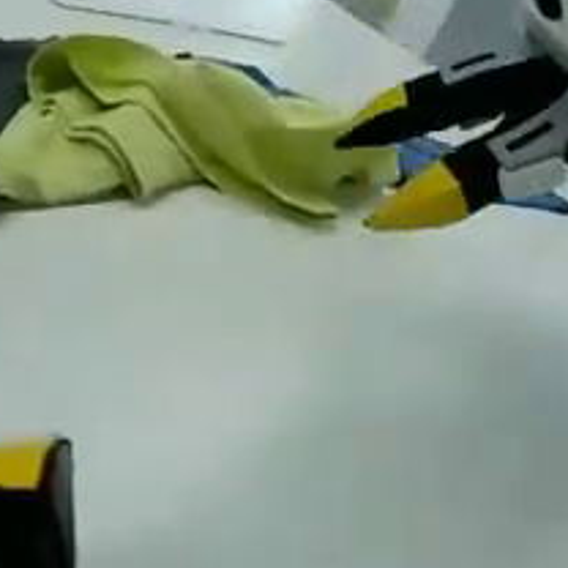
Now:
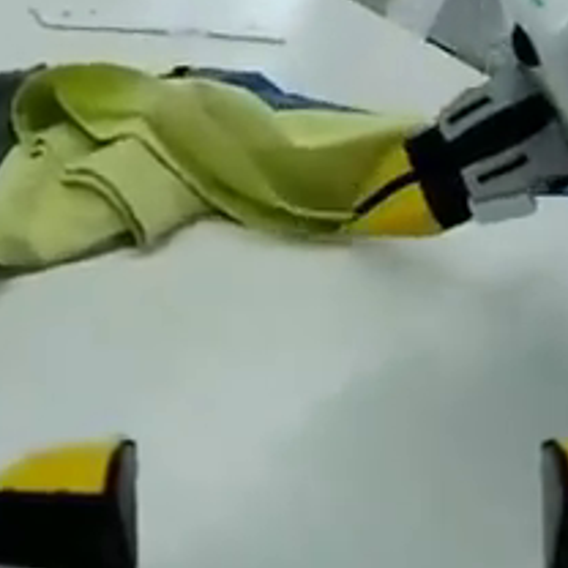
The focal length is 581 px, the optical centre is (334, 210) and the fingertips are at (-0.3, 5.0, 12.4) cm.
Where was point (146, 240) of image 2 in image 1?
[142, 195]
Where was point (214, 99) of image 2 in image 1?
[216, 80]
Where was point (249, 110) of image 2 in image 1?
[248, 92]
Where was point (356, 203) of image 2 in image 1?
[334, 189]
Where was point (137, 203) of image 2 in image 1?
[137, 161]
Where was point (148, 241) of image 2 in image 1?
[144, 196]
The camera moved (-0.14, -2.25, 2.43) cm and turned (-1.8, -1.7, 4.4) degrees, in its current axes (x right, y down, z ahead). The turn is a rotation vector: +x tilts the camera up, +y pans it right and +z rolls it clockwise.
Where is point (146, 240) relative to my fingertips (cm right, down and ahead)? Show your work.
Same point in image 1: (142, 195)
Lens distortion: small
Without the rotation = (142, 195) rotated by (1.8, 1.7, -4.4) degrees = (159, 191)
Parallax in y = 191 - 240 = -49 px
Pixels from centre = 191 - 210 = -19 px
Depth = (focal length * move down - pixels from centre * move ahead) / parallax = (581 * (-2.25) - (-19) * 2.43) / (-49) = (-1307.25 - (-46.17)) / (-49) = -1261.08 / (-49) = 25.7 cm
Right of the camera: about -8.6 cm
Down from the camera: about 1.4 cm
From the fingertips = (right, down, depth) - fingertips = (-8.6, 1.4, 25.7) - (-0.3, 5.0, 12.4) = (-8.3, -3.6, 13.3) cm
Would the fingertips close on that exact spot? no
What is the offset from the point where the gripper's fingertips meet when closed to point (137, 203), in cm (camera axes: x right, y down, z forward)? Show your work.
Same point in image 1: (137, 161)
Lens distortion: small
Without the rotation = (137, 161) rotated by (1.8, 1.7, -4.4) degrees = (152, 158)
Parallax in y = 158 - 203 = -45 px
Pixels from centre = 158 - 210 = -52 px
Depth = (focal length * move down - pixels from centre * move ahead) / parallax = (581 * (-2.25) - (-52) * 2.43) / (-45) = (-1307.25 - (-126.36)) / (-45) = -1180.89 / (-45) = 26.2 cm
Right of the camera: about -9.2 cm
Down from the camera: about -0.3 cm
From the fingertips = (right, down, depth) - fingertips = (-9.2, -0.3, 26.2) - (-0.3, 5.0, 12.4) = (-8.9, -5.3, 13.8) cm
Would the fingertips close on that exact spot? no
